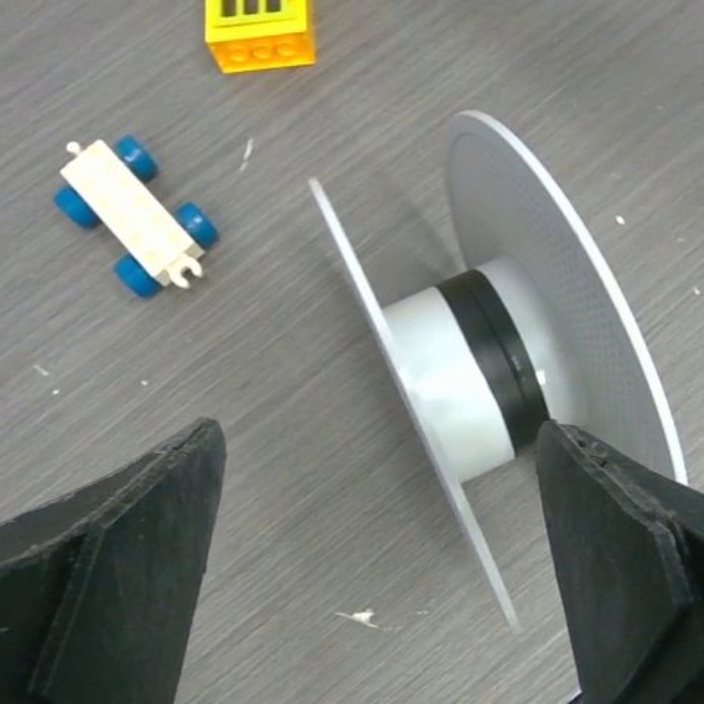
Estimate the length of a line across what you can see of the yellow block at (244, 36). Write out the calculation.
Real size ≈ 6.7 cm
Endpoints: (206, 36), (314, 36)
Size in the image = 314 - 206 = 108 px
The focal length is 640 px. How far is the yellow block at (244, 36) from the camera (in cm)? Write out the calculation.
Distance from the camera = focal length · real size / size in the image = 640 · 6.7 / 108 = 39.7 cm
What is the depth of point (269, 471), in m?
0.367
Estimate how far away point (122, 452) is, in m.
0.375
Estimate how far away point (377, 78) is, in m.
0.416
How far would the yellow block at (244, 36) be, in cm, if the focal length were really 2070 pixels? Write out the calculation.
Distance from the camera = focal length · real size / size in the image = 2070 · 6.7 / 108 = 128.4 cm
